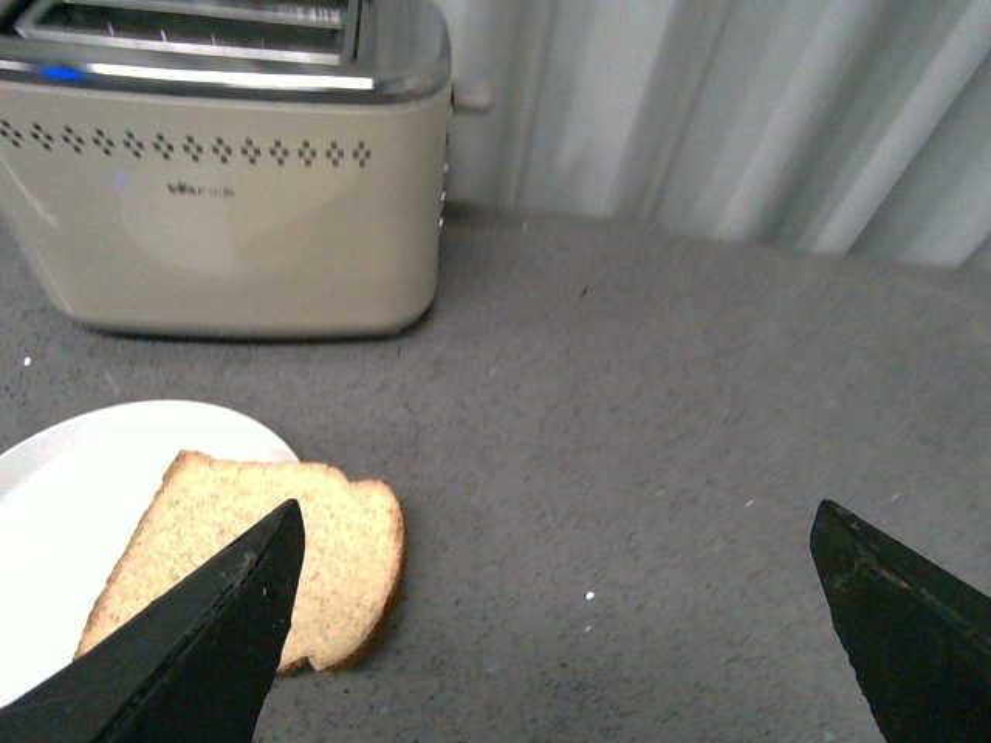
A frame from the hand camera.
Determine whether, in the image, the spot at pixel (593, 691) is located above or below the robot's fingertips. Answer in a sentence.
The spot at pixel (593, 691) appears below the robot's fingertips in the image.
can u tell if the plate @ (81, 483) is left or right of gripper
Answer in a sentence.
Relative to the gripper, the plate @ (81, 483) is on the left.
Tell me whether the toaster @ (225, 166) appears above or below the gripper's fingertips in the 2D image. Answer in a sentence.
The toaster @ (225, 166) appears above the gripper's fingertips in the 2D image.
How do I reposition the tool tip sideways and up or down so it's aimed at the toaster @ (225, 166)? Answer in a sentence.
Before approaching the toaster @ (225, 166), the arm must first move 14.5cm to the left and 0.8cm up.
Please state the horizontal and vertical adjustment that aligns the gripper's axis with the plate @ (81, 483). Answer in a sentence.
The alignment correction needed for the plate @ (81, 483) in the gripper frame is 23.5cm to the left and 14.7cm down.
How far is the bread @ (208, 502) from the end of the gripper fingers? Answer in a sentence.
The distance separating the bread @ (208, 502) from the fingertips is 26.8cm.
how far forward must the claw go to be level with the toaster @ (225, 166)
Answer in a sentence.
For the fingertips to be even with the toaster @ (225, 166), the arm must advance 24.4cm.
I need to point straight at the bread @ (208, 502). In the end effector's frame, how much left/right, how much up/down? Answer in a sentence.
To center the bread @ (208, 502) on the tool axis, the gripper moves 15.6cm to the left and 14.2cm down.
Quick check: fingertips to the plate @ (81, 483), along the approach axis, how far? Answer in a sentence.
The plate @ (81, 483) lies ahead of the gripper tips, along the gripper axis, by 18.4cm.
